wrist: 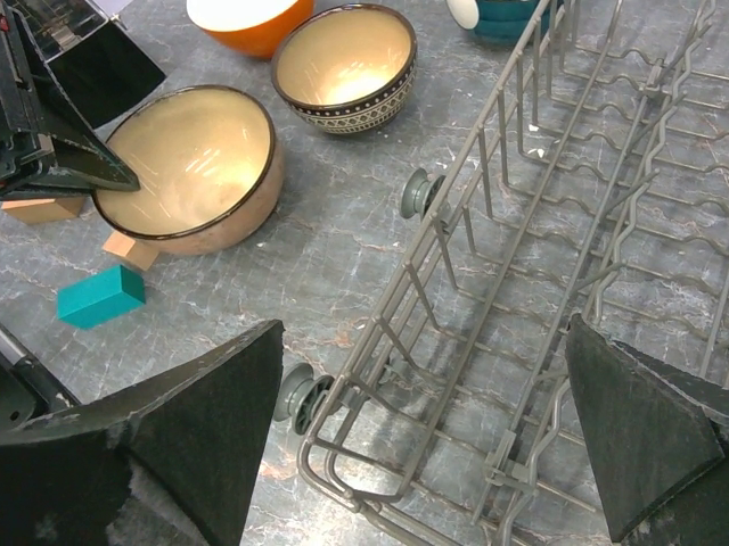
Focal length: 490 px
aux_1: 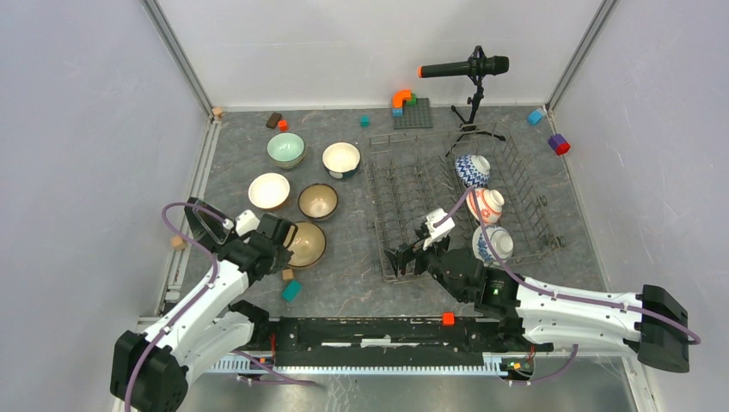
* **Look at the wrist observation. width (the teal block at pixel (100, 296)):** 3.3 centimetres.
